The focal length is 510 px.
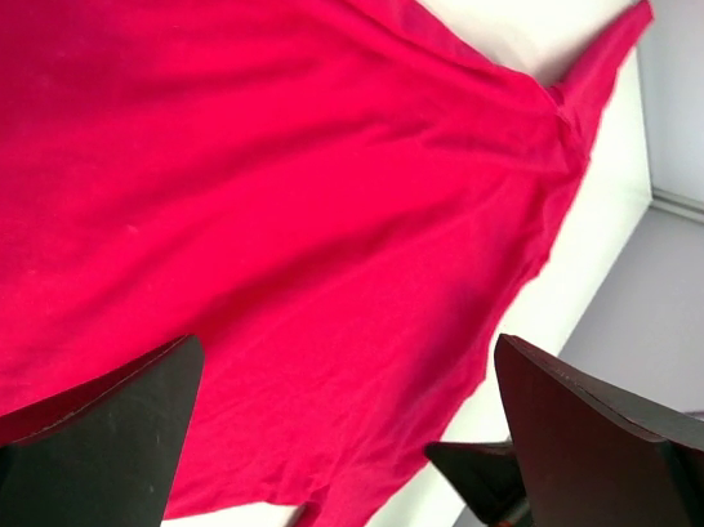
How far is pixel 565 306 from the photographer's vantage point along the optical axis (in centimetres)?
79.0

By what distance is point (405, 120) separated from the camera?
0.317 meters

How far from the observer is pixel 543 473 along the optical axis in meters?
0.110

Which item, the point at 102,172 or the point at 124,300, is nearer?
the point at 102,172

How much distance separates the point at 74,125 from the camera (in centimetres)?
19.2

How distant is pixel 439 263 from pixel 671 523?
0.366 metres

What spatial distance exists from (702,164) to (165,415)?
86.9cm

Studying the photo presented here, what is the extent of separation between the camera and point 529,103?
39.3cm

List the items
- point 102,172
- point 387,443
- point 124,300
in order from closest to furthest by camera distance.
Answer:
1. point 102,172
2. point 124,300
3. point 387,443

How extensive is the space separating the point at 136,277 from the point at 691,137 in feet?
2.486

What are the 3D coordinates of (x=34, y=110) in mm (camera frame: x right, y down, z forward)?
(-114, -55, 181)

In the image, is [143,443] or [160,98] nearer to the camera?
[143,443]

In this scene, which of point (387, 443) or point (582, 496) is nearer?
point (582, 496)

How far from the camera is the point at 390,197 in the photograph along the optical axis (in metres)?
0.341

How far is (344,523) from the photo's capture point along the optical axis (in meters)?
0.510

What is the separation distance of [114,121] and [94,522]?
160 mm

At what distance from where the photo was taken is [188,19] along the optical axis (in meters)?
0.205

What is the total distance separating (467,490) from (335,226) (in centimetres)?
28.1

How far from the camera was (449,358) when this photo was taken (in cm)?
52.1

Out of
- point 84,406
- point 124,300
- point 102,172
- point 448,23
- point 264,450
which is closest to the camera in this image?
point 84,406

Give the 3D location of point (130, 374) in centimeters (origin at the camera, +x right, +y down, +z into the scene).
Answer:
(-4.7, 2.4, 10.6)

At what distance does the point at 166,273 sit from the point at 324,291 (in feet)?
0.373

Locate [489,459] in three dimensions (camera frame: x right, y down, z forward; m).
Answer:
(0.121, 0.173, 0.439)
